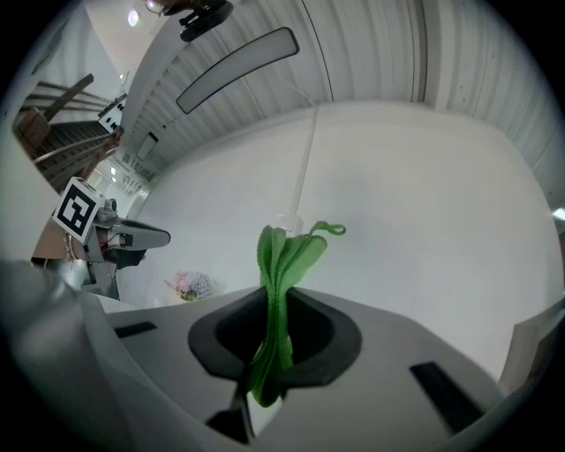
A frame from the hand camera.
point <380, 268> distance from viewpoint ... 32.4 cm
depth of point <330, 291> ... 35.2 cm
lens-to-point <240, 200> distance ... 69.0 cm
